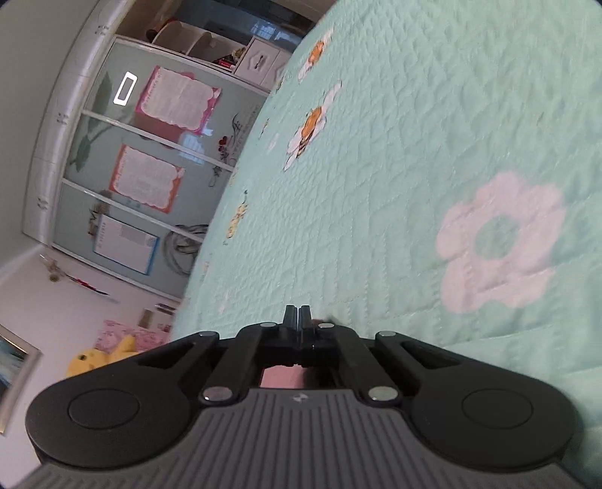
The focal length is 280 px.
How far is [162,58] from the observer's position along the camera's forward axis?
1.656 metres

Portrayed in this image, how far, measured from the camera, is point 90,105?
1.634m

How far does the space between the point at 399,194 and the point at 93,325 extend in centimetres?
234.4

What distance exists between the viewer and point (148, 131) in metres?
1.886

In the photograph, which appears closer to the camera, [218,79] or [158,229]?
[218,79]

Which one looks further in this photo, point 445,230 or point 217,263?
point 217,263

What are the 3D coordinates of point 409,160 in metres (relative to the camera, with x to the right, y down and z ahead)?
(0.052, -0.042, 0.126)

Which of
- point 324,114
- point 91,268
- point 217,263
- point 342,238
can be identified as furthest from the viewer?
point 91,268

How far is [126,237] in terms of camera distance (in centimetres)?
217.0

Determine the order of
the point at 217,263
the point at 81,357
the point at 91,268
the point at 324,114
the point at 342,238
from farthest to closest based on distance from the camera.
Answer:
1. the point at 91,268
2. the point at 81,357
3. the point at 217,263
4. the point at 324,114
5. the point at 342,238

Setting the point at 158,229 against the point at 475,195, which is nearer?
the point at 475,195

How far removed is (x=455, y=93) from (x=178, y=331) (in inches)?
52.38

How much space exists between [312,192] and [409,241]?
0.458 feet

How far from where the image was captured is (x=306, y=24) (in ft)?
11.853

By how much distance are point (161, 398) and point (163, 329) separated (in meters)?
2.274

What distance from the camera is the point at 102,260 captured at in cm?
217.1

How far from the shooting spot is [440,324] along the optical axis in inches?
3.17

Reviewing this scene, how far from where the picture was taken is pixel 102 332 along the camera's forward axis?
1.490 m

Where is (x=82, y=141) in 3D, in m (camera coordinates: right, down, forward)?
(-1.903, -0.895, 1.741)

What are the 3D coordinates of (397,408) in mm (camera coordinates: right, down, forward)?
(21, 36, 52)

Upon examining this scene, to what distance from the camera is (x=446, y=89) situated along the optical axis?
4.43 inches

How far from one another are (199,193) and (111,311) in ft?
4.149

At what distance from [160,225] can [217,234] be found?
1616 millimetres
